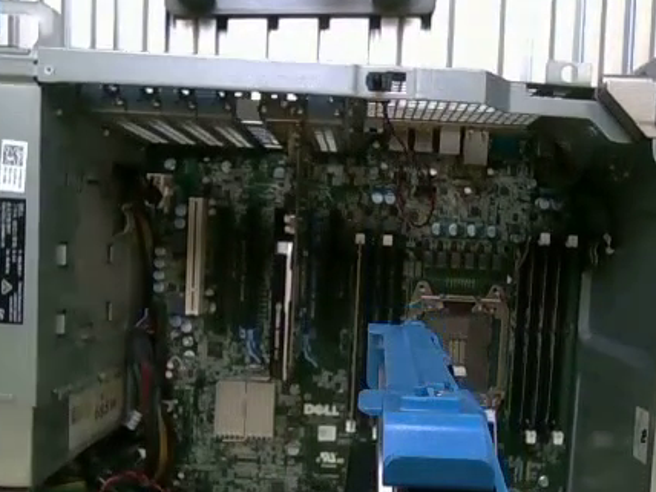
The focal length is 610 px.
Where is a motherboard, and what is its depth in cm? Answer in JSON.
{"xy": [293, 246], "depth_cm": 38.9}
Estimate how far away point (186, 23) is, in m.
0.461
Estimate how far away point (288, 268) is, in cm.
38.9
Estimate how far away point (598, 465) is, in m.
0.419
